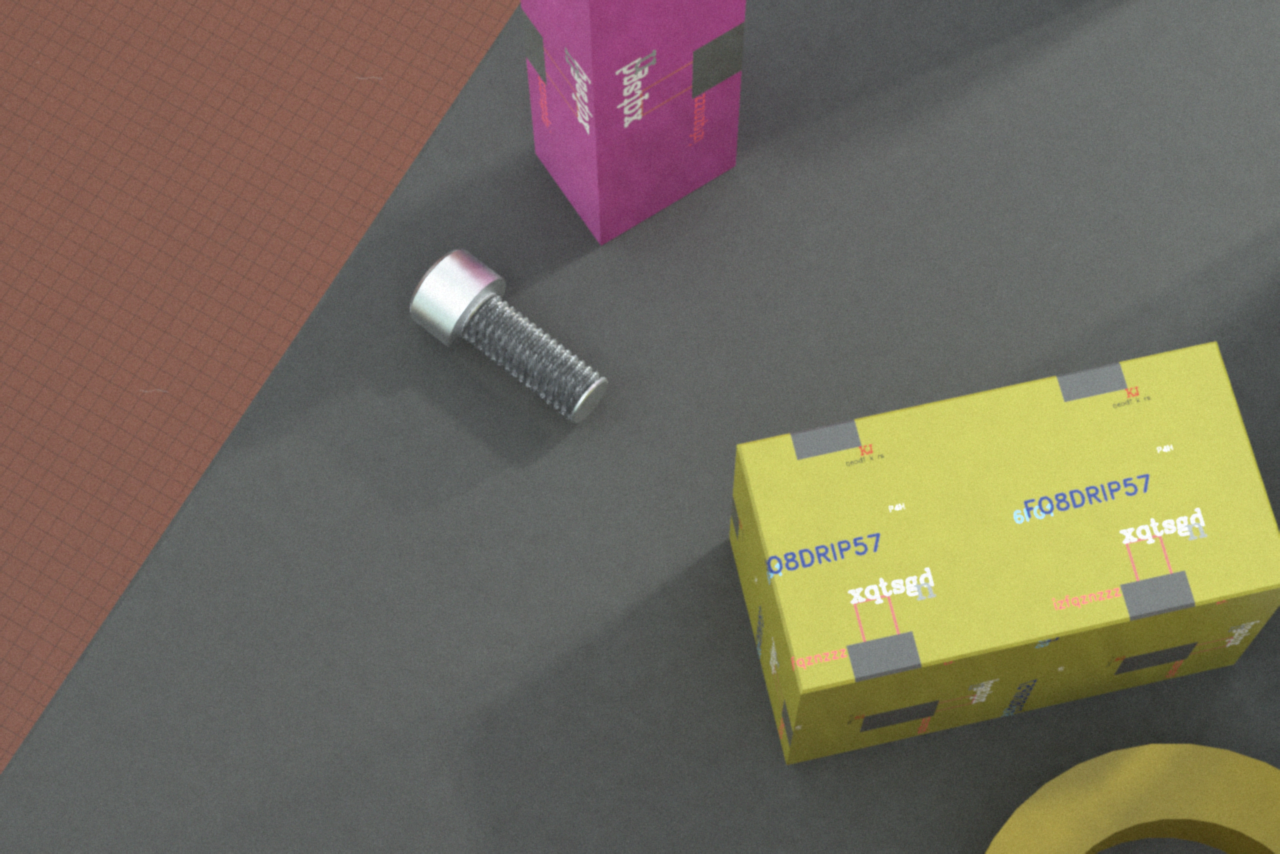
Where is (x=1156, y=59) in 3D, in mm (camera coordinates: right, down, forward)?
(154, -109, 785)

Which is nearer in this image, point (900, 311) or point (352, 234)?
point (900, 311)

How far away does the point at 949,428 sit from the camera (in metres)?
0.66

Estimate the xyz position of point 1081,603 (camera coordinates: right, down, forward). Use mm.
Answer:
(108, 43, 646)

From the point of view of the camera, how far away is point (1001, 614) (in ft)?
2.12

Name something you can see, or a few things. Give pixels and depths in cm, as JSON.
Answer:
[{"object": "bolt", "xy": [502, 333], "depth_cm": 73.5}]

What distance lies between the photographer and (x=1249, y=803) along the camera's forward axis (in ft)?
2.24

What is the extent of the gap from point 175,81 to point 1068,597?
39.32 inches

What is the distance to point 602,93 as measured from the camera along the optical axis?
2.225ft

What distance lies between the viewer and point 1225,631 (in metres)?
0.68

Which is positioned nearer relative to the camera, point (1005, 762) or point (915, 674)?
point (915, 674)

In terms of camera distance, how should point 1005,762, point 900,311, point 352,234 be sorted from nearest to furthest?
point 1005,762, point 900,311, point 352,234

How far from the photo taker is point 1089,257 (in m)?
0.76

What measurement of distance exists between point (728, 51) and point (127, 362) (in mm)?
838

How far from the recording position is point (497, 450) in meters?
0.74

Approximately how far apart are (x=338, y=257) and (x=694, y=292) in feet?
2.51

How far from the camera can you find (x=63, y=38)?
1.55m

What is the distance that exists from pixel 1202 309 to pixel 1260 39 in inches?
3.57
